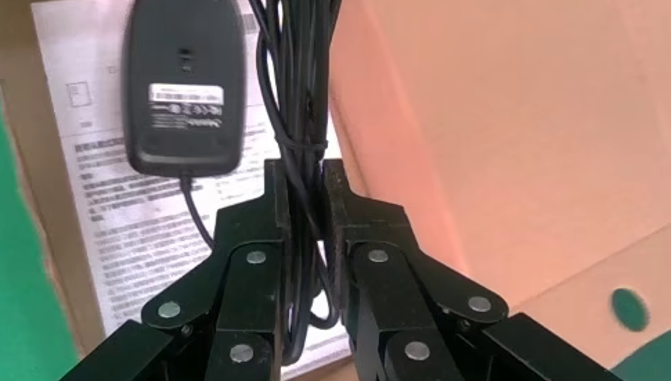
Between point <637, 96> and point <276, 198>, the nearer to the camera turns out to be point <276, 198>.
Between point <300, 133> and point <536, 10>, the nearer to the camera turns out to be point <300, 133>.
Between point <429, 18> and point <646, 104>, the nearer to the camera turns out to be point <429, 18>.
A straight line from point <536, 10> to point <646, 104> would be 3.8 inches long.
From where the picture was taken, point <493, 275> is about 12.5 inches away.
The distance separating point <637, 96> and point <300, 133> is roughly 12.4 inches.
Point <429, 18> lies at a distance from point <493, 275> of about 5.4 inches.
